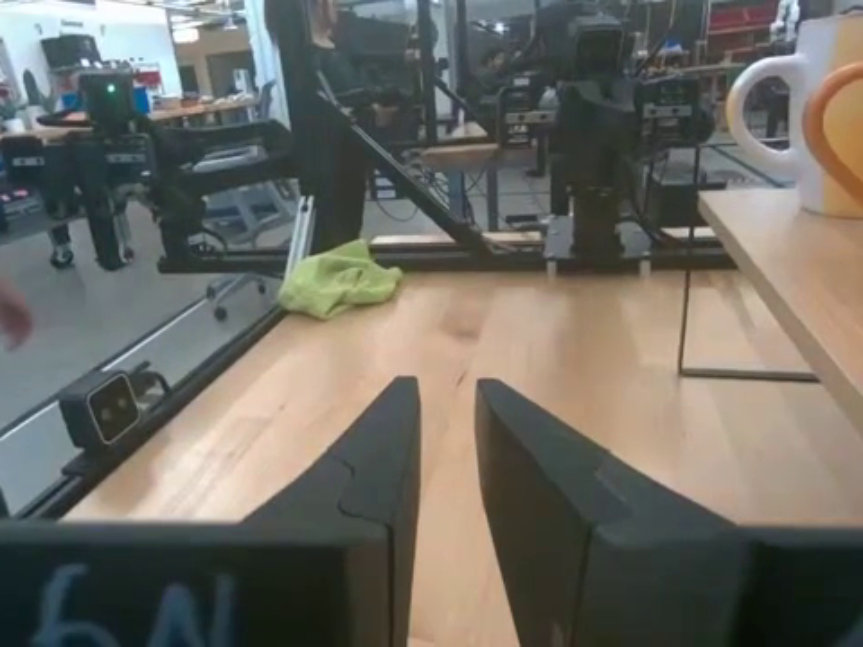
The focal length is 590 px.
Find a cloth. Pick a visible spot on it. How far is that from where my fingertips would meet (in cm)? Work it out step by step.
Where the fingertips would meet: pixel (448, 421), depth: about 10.9 cm
Cloth: pixel (338, 279), depth: about 69.8 cm
Forward = object depth - fingertip depth = 69.8 - 10.9 = 58.9 cm
Right of the fingertips: about -7.2 cm
Down from the fingertips: about -6.9 cm
Total distance = sqrt(forward^2 + right^2 + down^2) = sqrt(58.9^2 + (-7.2)^2 + (-6.9)^2) = 59.7 cm
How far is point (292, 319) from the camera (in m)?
0.684
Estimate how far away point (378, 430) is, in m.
0.087
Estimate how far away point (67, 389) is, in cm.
43.5
